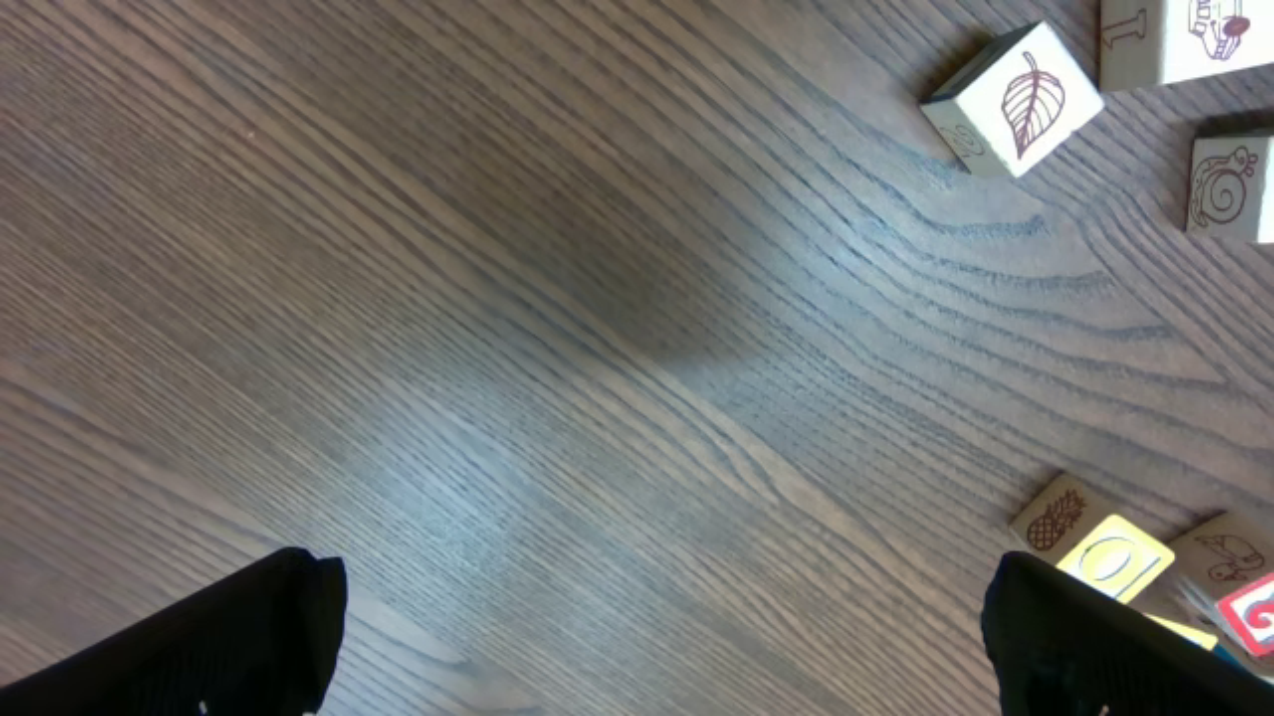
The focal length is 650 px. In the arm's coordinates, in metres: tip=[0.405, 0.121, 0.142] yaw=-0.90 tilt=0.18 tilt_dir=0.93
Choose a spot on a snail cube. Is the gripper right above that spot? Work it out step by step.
Snail cube: at (1231, 207)
Where the gripper would land: (656, 342)
Gap right in the picture: about 0.172 m
Gap up in the picture: about 0.053 m
Picture right, in the arm's axes = (cos(yaw), sin(yaw)) = (cos(-0.90), sin(-0.90)) = (0.622, -0.783)
Picture up, in the arm's axes = (-sin(yaw), cos(yaw)) = (0.783, 0.622)
Move = gap right * picture right + gap up * picture up = 0.172 * (0.622, -0.783) + 0.053 * (0.783, 0.622) = (0.148, -0.102) m
Target = tip + move = (0.405, 0.121) + (0.148, -0.102) = (0.553, 0.019) m
Length of the move = sqrt(0.148^2 + (-0.102)^2) = 0.180 m
Lined up (within 0.02 m)? 0.180 >= 0.02, so no
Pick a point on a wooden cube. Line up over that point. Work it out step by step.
Wooden cube: at (1006, 110)
Where the gripper would land: (656, 342)
Gap right in the picture: about 0.096 m
Gap up in the picture: about 0.078 m
Picture right, in the arm's axes = (cos(yaw), sin(yaw)) = (cos(-0.90), sin(-0.90)) = (0.622, -0.783)
Picture up, in the arm's axes = (-sin(yaw), cos(yaw)) = (0.783, 0.622)
Move = gap right * picture right + gap up * picture up = 0.096 * (0.622, -0.783) + 0.078 * (0.783, 0.622) = (0.121, -0.027) m
Target = tip + move = (0.405, 0.121) + (0.121, -0.027) = (0.526, 0.094) m
Length of the move = sqrt(0.121^2 + (-0.027)^2) = 0.124 m
Lined up before the move (within 0.02 m)? 0.124 >= 0.02, so no
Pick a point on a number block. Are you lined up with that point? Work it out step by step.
Number block: at (1223, 575)
Where the gripper would land: (656, 342)
Gap right in the picture: about 0.201 m
Gap up in the picture: about -0.072 m
Picture right, in the arm's axes = (cos(yaw), sin(yaw)) = (cos(-0.90), sin(-0.90)) = (0.622, -0.783)
Picture up, in the arm's axes = (-sin(yaw), cos(yaw)) = (0.783, 0.622)
Move = gap right * picture right + gap up * picture up = 0.201 * (0.622, -0.783) + (-0.072) * (0.783, 0.622) = (0.069, -0.202) m
Target = tip + move = (0.405, 0.121) + (0.069, -0.202) = (0.474, -0.081) m
Length of the move = sqrt(0.069^2 + (-0.202)^2) = 0.213 m
Lined up (within 0.02 m)? 0.213 >= 0.02, so no
